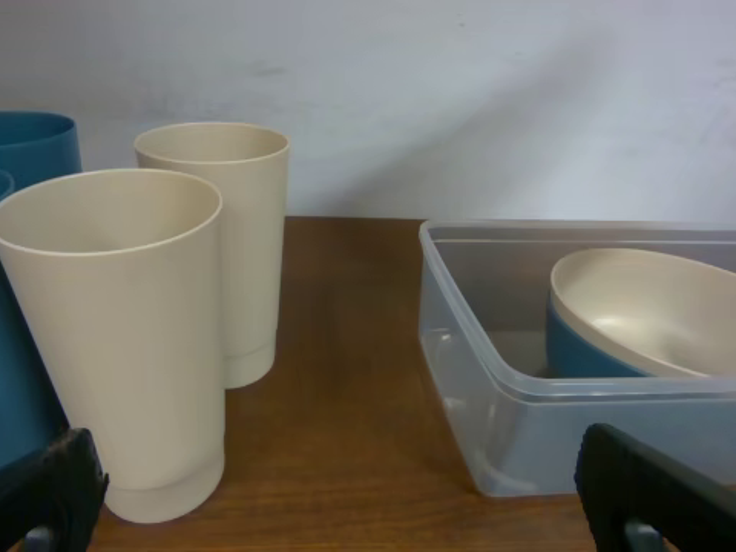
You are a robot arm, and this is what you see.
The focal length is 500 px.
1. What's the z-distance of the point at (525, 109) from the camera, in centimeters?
Roughly 59.7 cm
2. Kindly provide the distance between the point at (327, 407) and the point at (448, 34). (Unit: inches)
Roughly 16.7 in
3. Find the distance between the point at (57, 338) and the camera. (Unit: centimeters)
Roughly 18.6 cm
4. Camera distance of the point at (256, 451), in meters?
Roughly 0.302 m
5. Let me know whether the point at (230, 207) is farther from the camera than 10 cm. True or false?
True
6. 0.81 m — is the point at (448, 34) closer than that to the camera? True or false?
True
